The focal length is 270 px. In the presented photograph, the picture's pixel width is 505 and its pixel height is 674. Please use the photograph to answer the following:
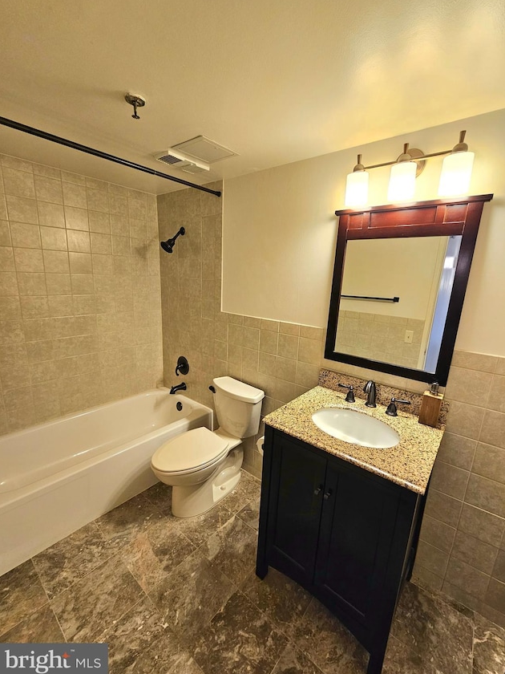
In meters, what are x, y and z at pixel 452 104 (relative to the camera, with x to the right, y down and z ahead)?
(0.76, -0.89, 1.04)

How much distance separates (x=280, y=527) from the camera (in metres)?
1.30

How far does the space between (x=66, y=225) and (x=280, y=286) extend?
1.64 meters

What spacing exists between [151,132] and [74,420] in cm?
209

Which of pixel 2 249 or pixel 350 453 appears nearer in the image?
pixel 350 453

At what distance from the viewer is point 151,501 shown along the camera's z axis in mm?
1919

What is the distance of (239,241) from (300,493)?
159 centimetres

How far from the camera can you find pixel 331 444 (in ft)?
3.54

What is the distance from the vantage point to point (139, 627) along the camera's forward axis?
1.20m

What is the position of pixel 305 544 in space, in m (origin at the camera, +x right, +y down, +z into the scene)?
(0.24, 0.93, 1.22)

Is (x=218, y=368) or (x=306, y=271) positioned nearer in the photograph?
(x=306, y=271)

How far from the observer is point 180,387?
2.59 metres

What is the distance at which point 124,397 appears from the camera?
2.54 meters

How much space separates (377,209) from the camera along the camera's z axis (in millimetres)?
1338

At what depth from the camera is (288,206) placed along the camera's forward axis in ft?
5.43

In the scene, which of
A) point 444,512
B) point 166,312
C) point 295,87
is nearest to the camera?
point 295,87

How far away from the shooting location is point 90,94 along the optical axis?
108 centimetres

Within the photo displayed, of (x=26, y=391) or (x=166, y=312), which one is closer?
(x=26, y=391)

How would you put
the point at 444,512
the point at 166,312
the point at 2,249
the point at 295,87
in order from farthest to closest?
1. the point at 166,312
2. the point at 2,249
3. the point at 444,512
4. the point at 295,87

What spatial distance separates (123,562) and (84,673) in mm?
446

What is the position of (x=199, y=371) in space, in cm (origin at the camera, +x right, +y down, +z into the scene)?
(-47, 31, 242)

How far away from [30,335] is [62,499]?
44.4 inches

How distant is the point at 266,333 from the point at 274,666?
1.57 metres
